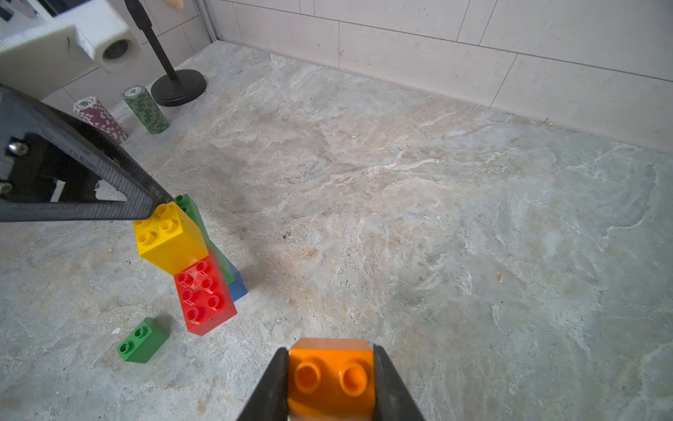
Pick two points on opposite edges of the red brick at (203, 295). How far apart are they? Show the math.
True size ≈ 5.0 cm
Opposite edges: (193, 265), (214, 328)
Size in the image = √((214 - 193)² + (328 - 265)²) = 66 px
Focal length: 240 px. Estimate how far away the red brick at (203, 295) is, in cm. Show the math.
Depth = focal length · true size / size in the image = 240 · 5.0 / 66 = 18.2 cm
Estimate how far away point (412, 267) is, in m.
0.292
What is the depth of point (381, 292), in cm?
27.8
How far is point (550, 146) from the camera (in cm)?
38.4
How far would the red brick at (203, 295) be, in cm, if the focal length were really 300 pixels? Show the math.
Depth = focal length · true size / size in the image = 300 · 5.0 / 66 = 22.7 cm
